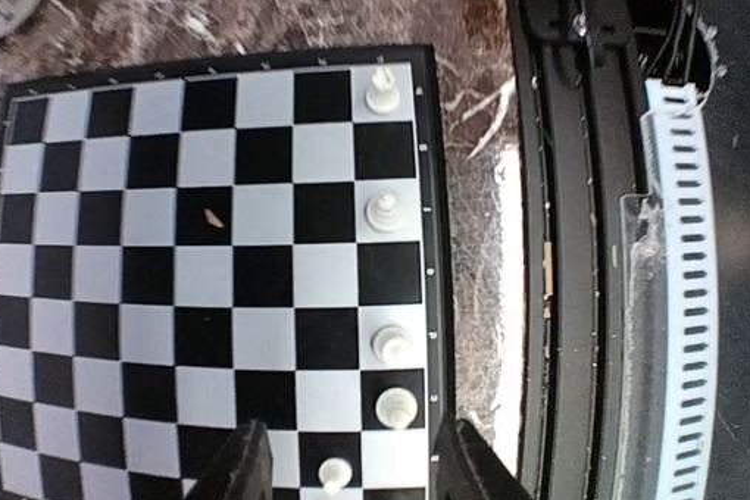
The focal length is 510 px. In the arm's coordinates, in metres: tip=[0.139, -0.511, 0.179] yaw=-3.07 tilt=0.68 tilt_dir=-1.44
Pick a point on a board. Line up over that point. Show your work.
Board: pixel (193, 281)
Where the gripper would land: (368, 366)
Offset right in the picture ≈ -0.089 m
Offset up in the picture ≈ 0.042 m
Picture right, in the arm's axes = (cos(yaw), sin(yaw)) = (cos(-3.07), sin(-3.07)) = (-0.997, -0.072)
Picture up, in the arm's axes = (-sin(yaw), cos(yaw)) = (0.072, -0.997)
Move = offset right * picture right + offset up * picture up = -0.089 * (-0.997, -0.072) + 0.042 * (0.072, -0.997) = (0.092, -0.035) m
Goal = tip + move = (0.139, -0.511) + (0.092, -0.035) = (0.231, -0.546) m
Length of the move = sqrt(0.092^2 + (-0.035)^2) = 0.098 m
Lined up before the move (within 0.02 m)? 0.098 >= 0.02, so no
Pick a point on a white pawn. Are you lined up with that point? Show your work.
White pawn: pixel (381, 97)
Where the gripper would land: (368, 366)
Offset right in the picture ≈ 0.010 m
Offset up in the picture ≈ 0.136 m
Picture right, in the arm's axes = (cos(yaw), sin(yaw)) = (cos(-3.07), sin(-3.07)) = (-0.997, -0.072)
Picture up, in the arm's axes = (-sin(yaw), cos(yaw)) = (0.072, -0.997)
Move = offset right * picture right + offset up * picture up = 0.010 * (-0.997, -0.072) + 0.136 * (0.072, -0.997) = (0.000, -0.136) m
Goal = tip + move = (0.139, -0.511) + (0.000, -0.136) = (0.139, -0.647) m
Length of the move = sqrt(0.000^2 + (-0.136)^2) = 0.136 m
Lined up (within 0.02 m)? 0.136 >= 0.02, so no
